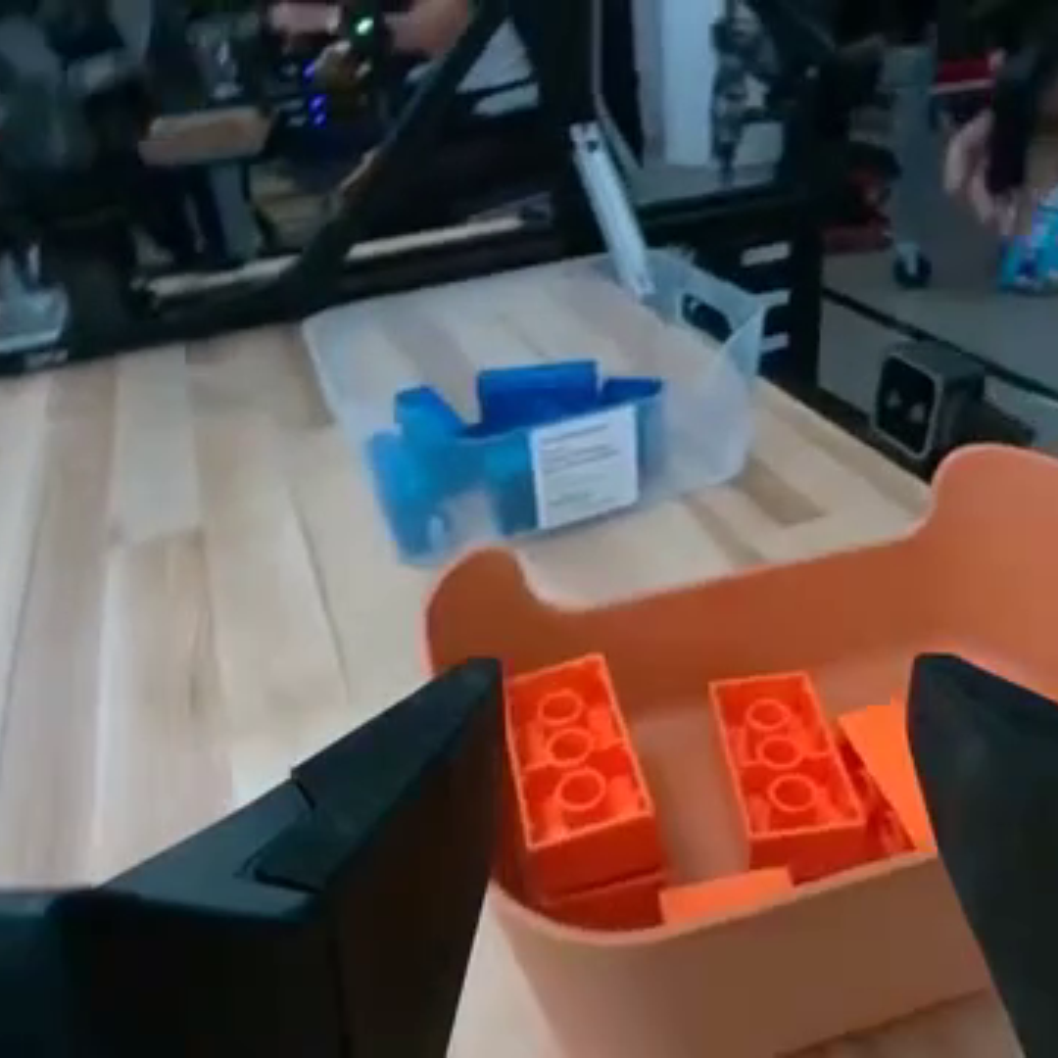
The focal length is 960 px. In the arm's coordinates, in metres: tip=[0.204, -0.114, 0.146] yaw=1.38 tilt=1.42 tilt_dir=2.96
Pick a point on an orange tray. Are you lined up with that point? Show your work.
Orange tray: pixel (768, 980)
Spot straight below the gripper: below the picture
Offset right in the picture ≈ 0.014 m
Offset up in the picture ≈ 0.035 m
Picture right, in the arm's axes = (cos(yaw), sin(yaw)) = (cos(1.38), sin(1.38)) = (0.190, 0.982)
Picture up, in the arm's axes = (-sin(yaw), cos(yaw)) = (-0.982, 0.190)
Move = offset right × picture right + offset up × picture up = 0.014 × (0.190, 0.982) + 0.035 × (-0.982, 0.190) = (-0.032, 0.020) m
Target = tip + move = (0.204, -0.114) + (-0.032, 0.020) = (0.172, -0.094) m
Length of the move = √((-0.032)² + 0.020²) = 0.038 m
Lined up (within 0.02 m)? 0.038 ≥ 0.02, so no
